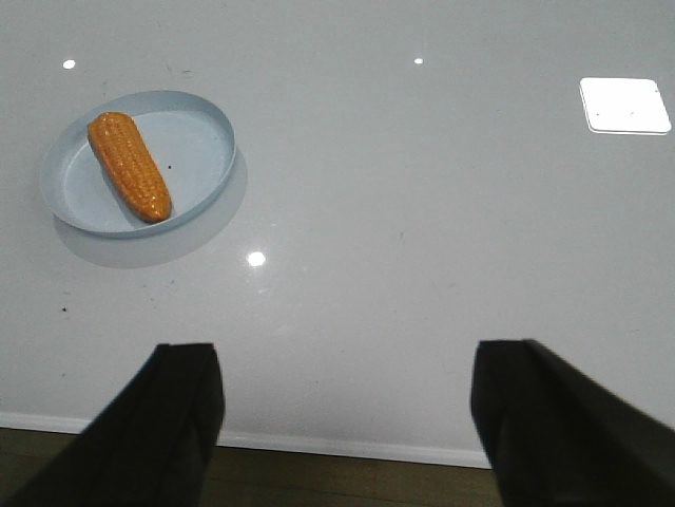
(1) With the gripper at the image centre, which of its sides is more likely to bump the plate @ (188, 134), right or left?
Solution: Left
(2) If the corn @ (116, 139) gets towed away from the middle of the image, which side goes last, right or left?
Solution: Right
